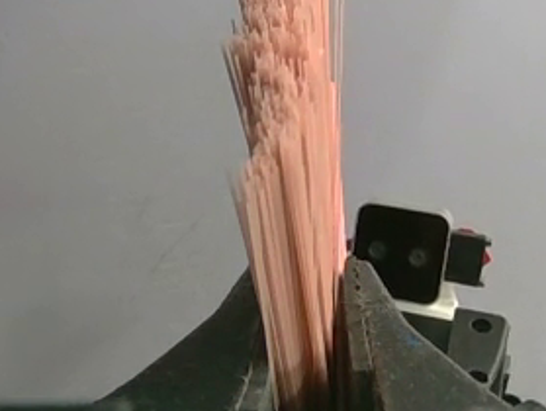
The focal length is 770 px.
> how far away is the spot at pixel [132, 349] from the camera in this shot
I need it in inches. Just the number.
28.1
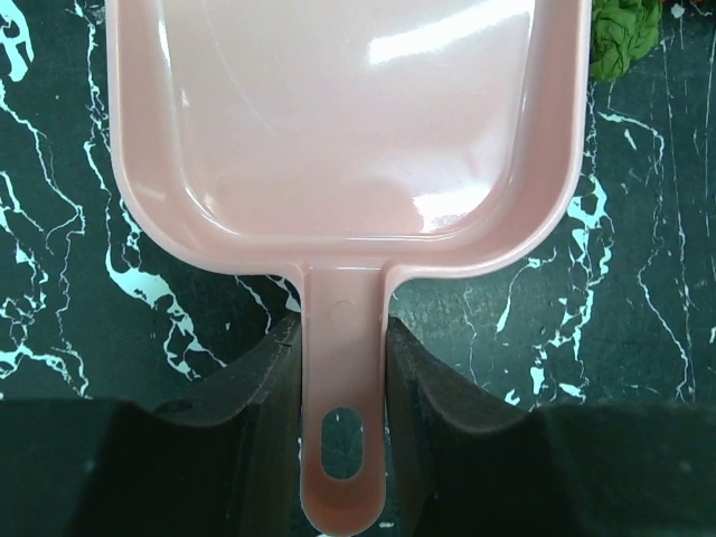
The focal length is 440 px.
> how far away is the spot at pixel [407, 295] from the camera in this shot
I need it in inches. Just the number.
8.5
